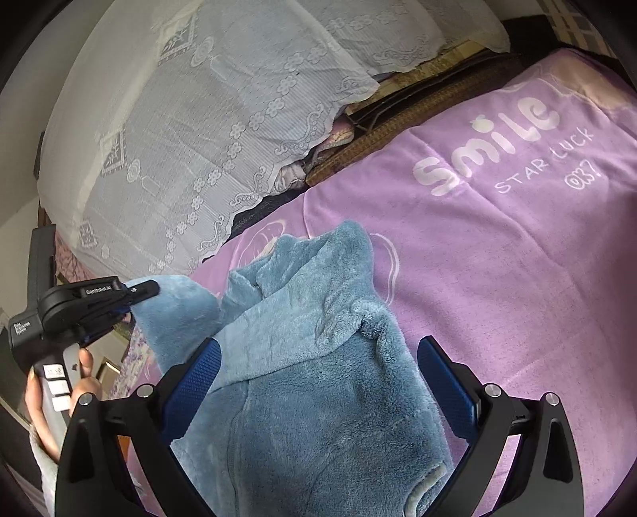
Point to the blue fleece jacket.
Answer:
(319, 381)

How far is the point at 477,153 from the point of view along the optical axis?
0.222 metres

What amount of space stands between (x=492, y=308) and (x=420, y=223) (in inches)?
5.03

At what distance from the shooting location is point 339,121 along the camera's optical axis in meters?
0.523

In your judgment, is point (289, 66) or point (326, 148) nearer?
point (289, 66)

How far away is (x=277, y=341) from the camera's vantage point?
24.6 cm

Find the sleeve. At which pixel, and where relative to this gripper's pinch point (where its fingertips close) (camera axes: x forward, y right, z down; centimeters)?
[175, 314], offset (11.6, -17.0, 1.4)

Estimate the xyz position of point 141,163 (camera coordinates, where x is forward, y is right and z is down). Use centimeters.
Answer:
(57.5, -58.1, -34.9)

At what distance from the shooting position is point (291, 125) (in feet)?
1.650

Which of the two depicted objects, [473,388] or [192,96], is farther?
[192,96]

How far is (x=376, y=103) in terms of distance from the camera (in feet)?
1.514

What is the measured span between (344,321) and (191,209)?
70.5 cm

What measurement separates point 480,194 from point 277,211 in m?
0.425

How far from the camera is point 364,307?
0.186 m

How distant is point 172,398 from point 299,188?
0.642 metres

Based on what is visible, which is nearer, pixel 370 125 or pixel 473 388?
pixel 473 388

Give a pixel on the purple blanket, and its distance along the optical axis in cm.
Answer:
[516,245], 14.5 cm

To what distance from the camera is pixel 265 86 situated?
44.1cm

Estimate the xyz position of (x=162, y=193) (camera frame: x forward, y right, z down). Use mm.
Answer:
(648, -517, -255)

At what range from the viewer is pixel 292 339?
0.762 feet
